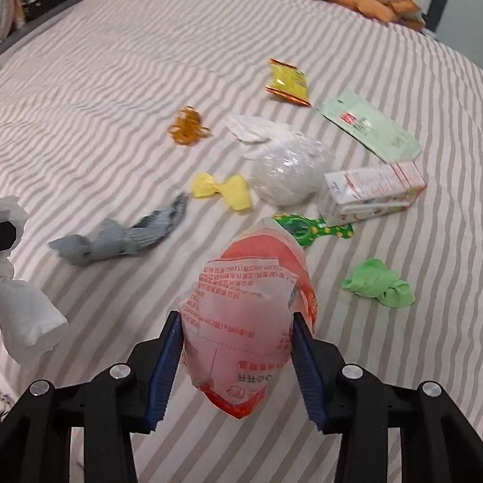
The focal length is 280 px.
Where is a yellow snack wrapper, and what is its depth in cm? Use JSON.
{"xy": [287, 84], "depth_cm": 33.4}
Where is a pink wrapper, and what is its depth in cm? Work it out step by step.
Pixel: (241, 305)
Edge pixels: (199, 277), (290, 349)
Size in pixels = √((290 - 199)² + (349 - 277)²) = 116 px
True size ≈ 4.7 cm
Depth = focal length × true size / size in pixels = 280 × 4.7 / 116 = 11.3 cm
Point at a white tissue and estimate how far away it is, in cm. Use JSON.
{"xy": [30, 323], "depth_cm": 13.8}
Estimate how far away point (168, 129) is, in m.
0.339
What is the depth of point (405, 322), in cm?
23.4
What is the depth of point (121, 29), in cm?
50.9
